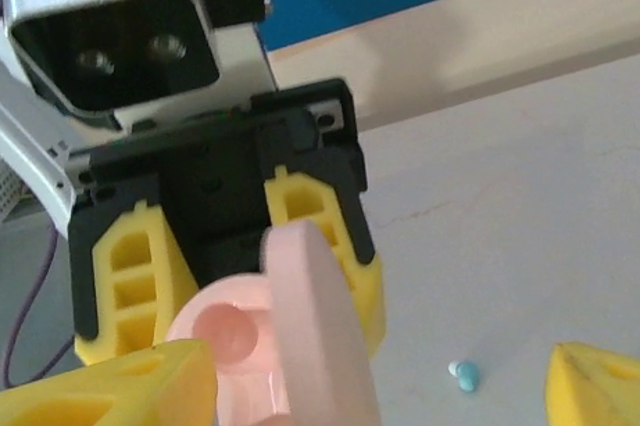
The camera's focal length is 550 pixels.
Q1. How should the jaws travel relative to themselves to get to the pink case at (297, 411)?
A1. left 0.013 m; down 0.001 m; back 0.008 m

